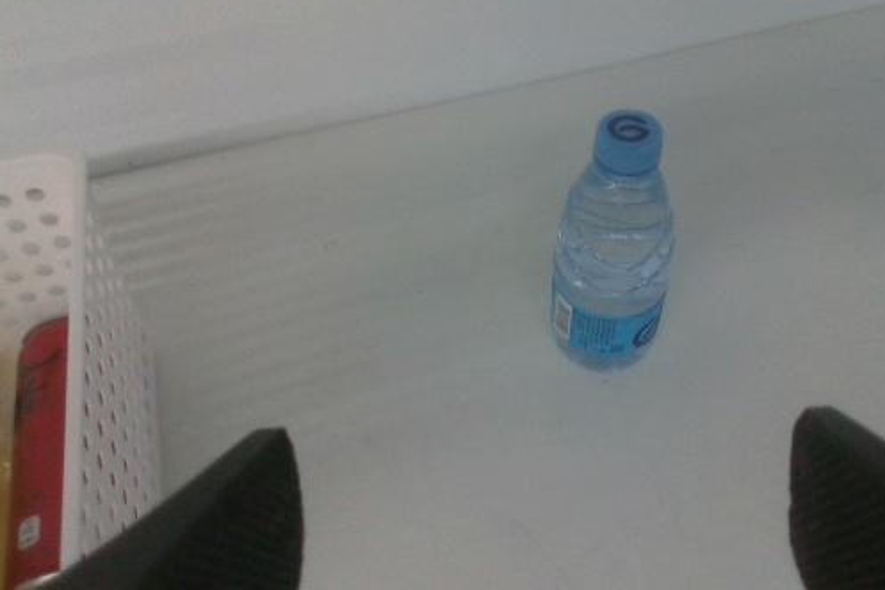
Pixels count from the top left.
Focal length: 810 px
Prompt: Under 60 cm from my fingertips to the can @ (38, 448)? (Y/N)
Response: Y.

